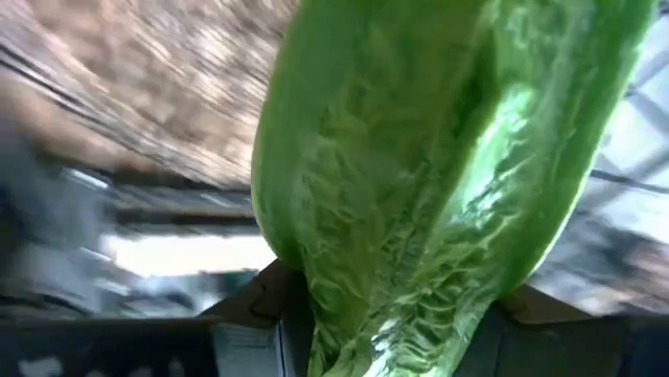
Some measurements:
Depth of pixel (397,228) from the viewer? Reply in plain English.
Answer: The z-distance from the camera to pixel (397,228) is 6.7 centimetres.
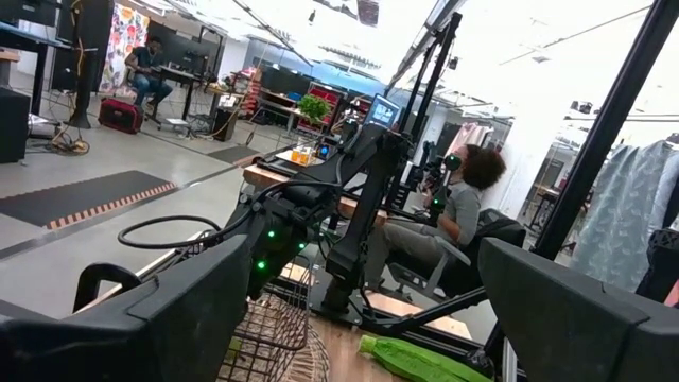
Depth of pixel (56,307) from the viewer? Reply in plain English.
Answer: The z-distance from the camera to pixel (56,307) is 155.0 centimetres.
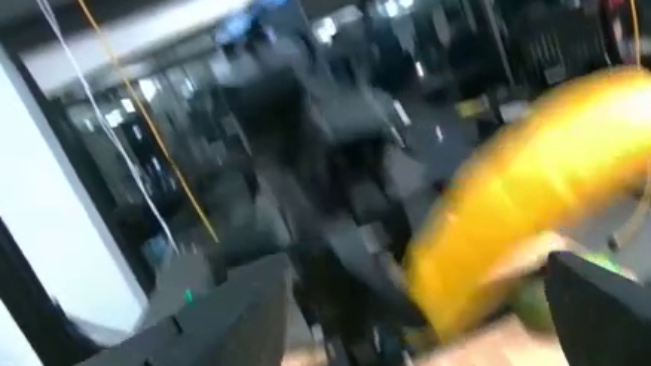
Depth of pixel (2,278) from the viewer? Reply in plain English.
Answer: The z-distance from the camera to pixel (2,278) is 62.4 centimetres.
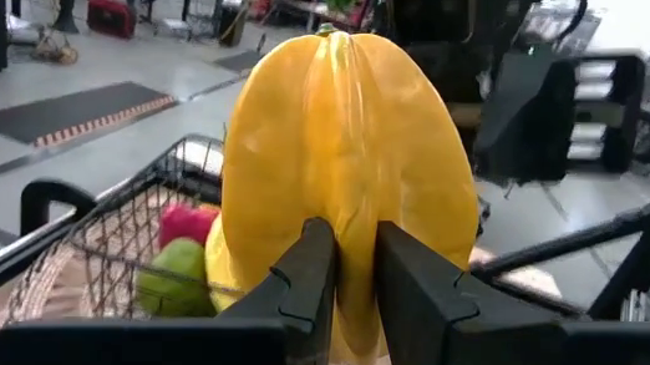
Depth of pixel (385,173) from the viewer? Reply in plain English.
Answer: The z-distance from the camera to pixel (385,173) is 10.7 centimetres.
